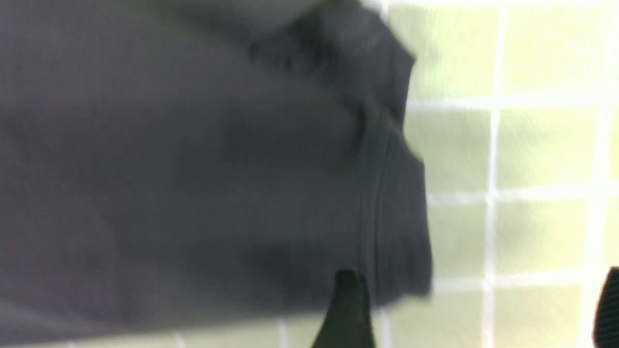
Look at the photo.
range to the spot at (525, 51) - 187 millimeters
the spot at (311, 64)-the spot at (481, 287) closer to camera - the spot at (311, 64)
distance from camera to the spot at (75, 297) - 196 millimeters
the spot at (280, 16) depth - 177 millimeters
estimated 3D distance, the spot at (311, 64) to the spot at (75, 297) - 136 millimeters
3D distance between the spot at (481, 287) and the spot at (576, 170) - 65 millimeters
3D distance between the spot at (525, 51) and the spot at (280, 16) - 98 millimeters
